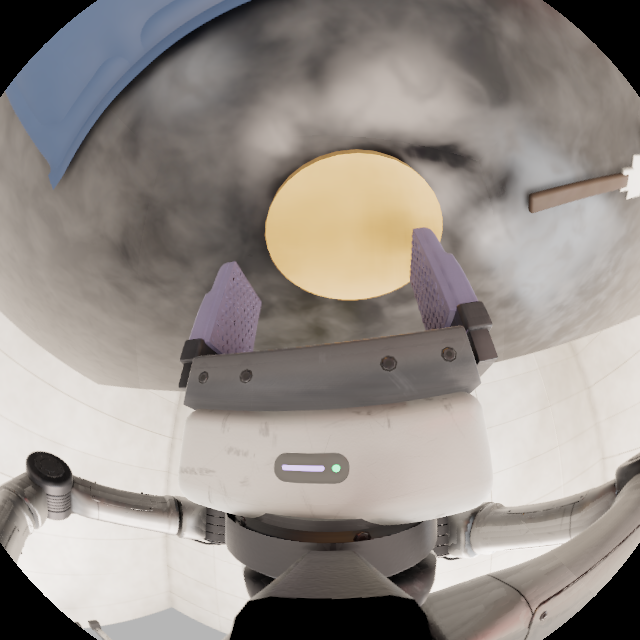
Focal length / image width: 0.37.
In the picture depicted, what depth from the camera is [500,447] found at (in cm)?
99.2

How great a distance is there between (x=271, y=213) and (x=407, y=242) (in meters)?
0.08

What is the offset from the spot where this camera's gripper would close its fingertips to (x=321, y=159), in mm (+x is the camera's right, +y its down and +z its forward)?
(-3, -48, -34)

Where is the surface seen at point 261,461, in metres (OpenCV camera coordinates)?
(-0.015, 0.037, 0.053)

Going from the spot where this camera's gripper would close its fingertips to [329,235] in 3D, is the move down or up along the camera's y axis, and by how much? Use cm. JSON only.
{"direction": "up", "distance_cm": 2.1}

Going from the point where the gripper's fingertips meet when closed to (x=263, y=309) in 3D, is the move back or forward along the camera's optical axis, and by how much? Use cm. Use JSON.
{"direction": "forward", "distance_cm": 7.5}

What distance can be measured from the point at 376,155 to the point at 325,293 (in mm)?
105

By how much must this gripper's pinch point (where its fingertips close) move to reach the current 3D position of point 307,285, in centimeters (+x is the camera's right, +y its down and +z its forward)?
(-1.3, 0.4, 3.9)

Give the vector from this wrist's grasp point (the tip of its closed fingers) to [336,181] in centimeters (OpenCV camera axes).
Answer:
(0.5, -4.1, -2.4)

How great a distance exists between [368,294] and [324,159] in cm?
10.5

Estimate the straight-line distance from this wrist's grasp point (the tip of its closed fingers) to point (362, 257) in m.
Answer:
0.03

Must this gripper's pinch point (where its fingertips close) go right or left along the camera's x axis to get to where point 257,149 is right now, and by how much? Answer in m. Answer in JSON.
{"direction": "left", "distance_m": 0.035}

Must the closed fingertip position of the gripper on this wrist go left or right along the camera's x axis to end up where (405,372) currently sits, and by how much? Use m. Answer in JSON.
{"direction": "right", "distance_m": 0.019}

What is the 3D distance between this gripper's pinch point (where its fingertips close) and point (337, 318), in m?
0.09

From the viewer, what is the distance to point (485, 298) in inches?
7.39

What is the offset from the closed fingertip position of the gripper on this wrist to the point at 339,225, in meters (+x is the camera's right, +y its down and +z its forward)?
(0.007, -0.025, -0.002)

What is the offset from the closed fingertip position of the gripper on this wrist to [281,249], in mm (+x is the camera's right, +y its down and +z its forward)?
(-28, -15, 12)

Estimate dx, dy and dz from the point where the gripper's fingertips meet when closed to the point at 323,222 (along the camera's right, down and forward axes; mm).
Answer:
(-2, -26, -4)

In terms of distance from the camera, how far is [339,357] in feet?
0.22

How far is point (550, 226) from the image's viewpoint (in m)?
0.11
